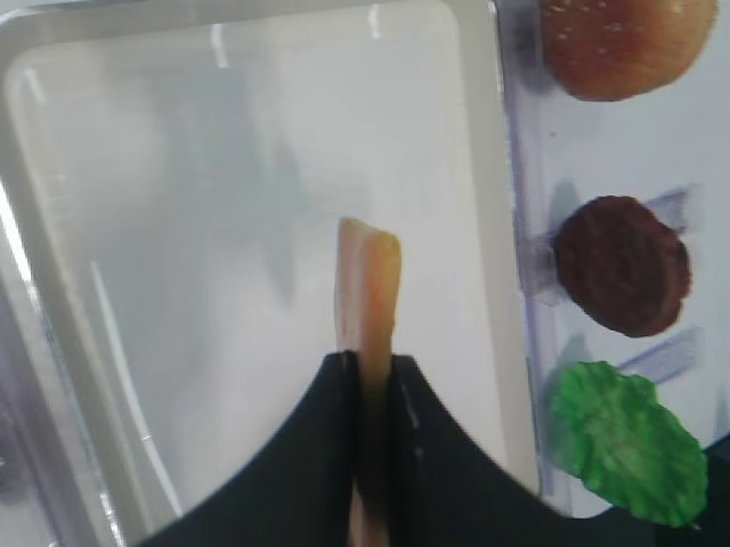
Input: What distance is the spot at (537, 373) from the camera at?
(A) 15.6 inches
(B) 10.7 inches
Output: A
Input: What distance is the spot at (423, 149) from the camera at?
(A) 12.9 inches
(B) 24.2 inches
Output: A
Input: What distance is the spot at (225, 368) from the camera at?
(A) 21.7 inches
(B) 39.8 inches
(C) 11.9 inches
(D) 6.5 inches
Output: C
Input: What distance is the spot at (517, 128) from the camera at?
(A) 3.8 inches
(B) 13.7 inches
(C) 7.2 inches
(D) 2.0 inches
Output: B
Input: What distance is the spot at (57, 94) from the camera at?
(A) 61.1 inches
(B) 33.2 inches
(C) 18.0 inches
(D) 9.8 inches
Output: D
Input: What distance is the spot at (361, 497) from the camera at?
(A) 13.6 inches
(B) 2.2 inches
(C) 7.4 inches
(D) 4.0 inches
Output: D
